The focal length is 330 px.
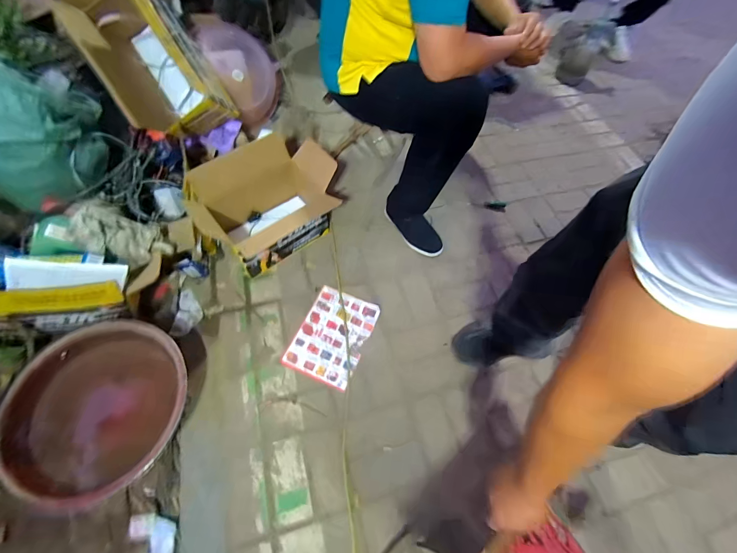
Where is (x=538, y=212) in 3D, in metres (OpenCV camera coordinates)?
(0.665, -0.251, 1.281)

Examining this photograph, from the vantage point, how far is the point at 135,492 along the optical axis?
0.786 metres

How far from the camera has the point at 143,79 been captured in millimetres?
1073

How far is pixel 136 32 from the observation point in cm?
108.9

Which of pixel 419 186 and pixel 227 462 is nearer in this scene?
pixel 227 462

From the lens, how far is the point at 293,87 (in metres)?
1.527

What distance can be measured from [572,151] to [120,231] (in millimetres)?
1720

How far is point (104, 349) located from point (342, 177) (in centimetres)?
92.6

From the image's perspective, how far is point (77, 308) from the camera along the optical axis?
77.6 centimetres

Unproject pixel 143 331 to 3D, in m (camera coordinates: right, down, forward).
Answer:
(-0.585, 0.144, 0.854)

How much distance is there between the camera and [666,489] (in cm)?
85.9

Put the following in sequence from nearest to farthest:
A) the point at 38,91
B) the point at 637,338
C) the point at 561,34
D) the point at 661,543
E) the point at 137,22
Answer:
1. the point at 637,338
2. the point at 38,91
3. the point at 661,543
4. the point at 137,22
5. the point at 561,34

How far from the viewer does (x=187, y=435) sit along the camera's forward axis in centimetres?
84.1

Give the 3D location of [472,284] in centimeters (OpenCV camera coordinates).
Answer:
(34.9, 2.5, 110.4)

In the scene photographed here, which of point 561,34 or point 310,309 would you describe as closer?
point 310,309

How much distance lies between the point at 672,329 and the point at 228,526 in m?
0.937

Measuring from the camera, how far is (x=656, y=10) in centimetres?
168.6

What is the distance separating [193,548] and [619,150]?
2081 millimetres

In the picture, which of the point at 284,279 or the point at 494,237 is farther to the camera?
the point at 494,237

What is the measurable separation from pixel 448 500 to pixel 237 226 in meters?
1.003

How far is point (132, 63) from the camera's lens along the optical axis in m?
1.056

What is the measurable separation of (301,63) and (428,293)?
1.363 meters

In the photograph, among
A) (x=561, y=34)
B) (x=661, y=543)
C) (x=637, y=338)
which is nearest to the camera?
(x=637, y=338)
